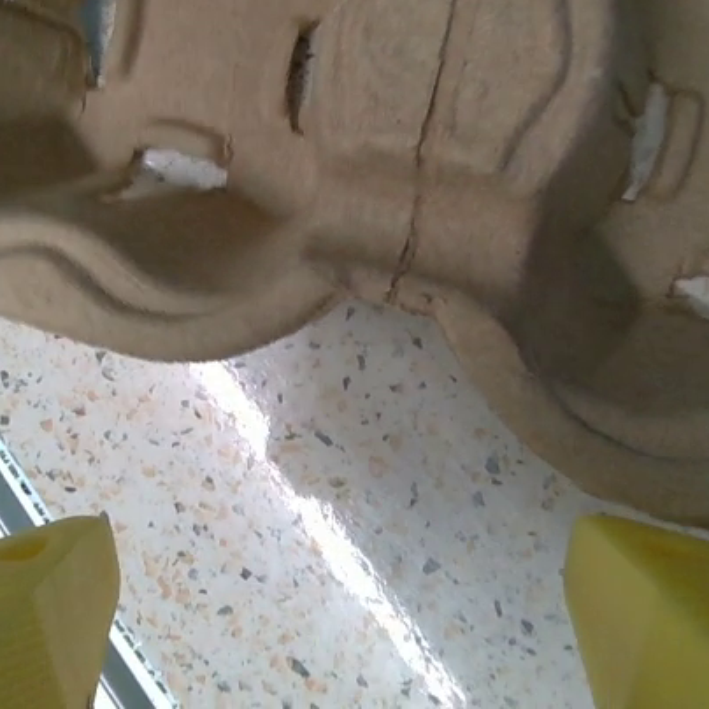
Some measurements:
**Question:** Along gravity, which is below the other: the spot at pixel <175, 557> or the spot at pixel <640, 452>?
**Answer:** spot at pixel <175, 557>

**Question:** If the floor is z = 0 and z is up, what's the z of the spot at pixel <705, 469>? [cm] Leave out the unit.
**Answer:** 3.9

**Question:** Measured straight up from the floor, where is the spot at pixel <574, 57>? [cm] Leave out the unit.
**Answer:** 4.1

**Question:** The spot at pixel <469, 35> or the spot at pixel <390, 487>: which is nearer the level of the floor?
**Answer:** spot at pixel <390, 487>

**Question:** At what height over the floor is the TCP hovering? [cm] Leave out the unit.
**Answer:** 4.5

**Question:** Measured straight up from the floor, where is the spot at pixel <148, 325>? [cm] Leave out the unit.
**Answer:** 3.8

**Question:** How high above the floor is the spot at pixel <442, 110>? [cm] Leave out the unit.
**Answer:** 4.1

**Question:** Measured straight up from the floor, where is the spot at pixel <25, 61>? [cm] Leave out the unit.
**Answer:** 2.1

